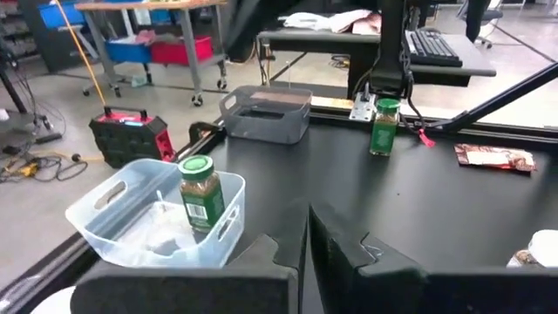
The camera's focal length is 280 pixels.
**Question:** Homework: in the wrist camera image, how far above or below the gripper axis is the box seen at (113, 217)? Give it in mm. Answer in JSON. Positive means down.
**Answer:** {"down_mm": 163}

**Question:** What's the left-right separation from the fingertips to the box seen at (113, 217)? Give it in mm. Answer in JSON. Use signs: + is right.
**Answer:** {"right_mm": -255}

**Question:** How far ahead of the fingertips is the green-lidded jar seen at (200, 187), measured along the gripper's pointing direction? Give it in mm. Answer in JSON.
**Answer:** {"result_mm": 238}

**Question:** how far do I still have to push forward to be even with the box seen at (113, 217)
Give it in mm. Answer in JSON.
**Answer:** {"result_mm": 257}

